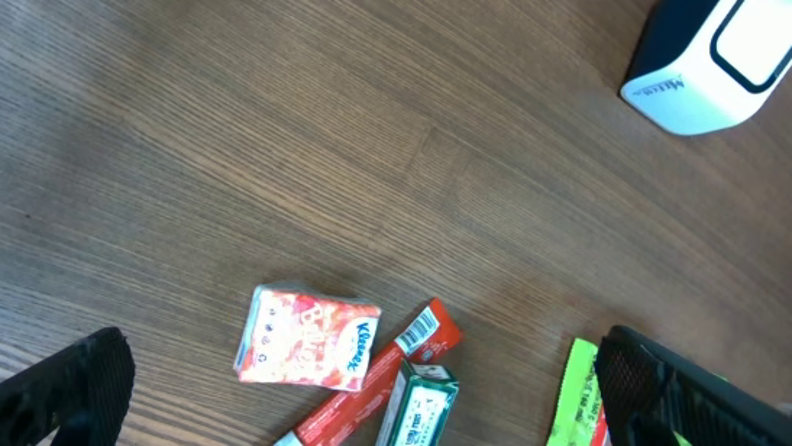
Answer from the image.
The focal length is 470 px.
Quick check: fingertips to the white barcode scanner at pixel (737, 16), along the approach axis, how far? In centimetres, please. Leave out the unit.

27.2

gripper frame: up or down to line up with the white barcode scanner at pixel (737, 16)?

up

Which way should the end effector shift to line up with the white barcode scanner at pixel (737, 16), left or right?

right

